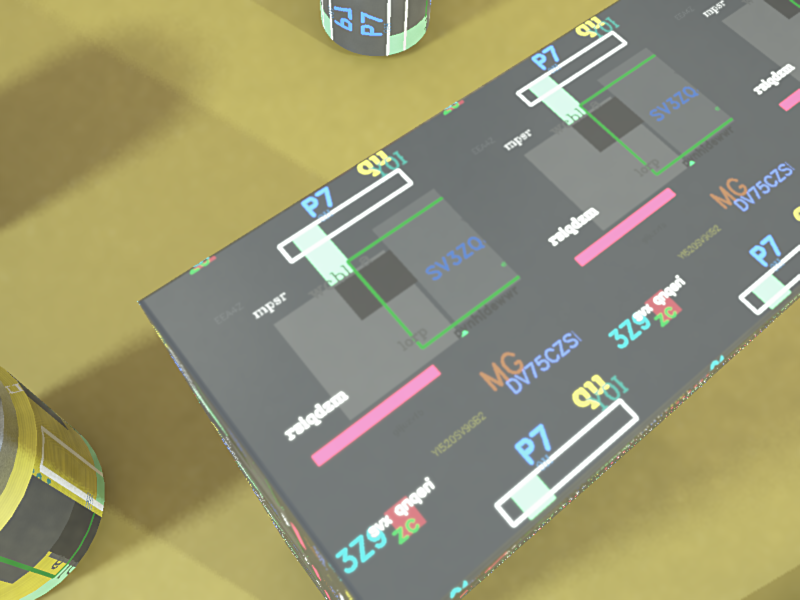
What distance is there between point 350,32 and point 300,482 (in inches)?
14.15

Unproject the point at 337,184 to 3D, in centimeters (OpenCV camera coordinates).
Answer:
(-1.0, -1.9, 12.7)

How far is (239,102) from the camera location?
42.4cm

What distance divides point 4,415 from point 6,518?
3.3 cm

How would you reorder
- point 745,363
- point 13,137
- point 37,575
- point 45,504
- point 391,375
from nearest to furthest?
point 391,375 → point 45,504 → point 37,575 → point 745,363 → point 13,137

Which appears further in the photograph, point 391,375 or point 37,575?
point 37,575

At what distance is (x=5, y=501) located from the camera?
246 millimetres

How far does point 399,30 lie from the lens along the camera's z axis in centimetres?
42.1

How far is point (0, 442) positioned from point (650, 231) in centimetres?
20.6

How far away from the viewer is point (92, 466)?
1.030 feet

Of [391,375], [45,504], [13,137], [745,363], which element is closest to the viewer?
[391,375]

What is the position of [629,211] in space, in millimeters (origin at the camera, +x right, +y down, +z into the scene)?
(38, -14, 127)

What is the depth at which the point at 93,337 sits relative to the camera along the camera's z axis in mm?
360

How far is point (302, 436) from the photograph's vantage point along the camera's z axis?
10.8cm

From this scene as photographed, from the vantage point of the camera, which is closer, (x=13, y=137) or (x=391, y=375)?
(x=391, y=375)

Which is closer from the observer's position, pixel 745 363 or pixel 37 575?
pixel 37 575

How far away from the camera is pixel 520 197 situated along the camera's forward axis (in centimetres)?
12.7

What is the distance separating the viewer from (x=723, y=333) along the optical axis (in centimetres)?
11.8

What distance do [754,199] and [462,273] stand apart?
0.05 metres

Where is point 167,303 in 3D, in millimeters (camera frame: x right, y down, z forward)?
(-35, 1, 117)

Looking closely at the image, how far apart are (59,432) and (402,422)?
0.22m

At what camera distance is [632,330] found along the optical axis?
0.12 m

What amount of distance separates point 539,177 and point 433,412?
0.147 feet
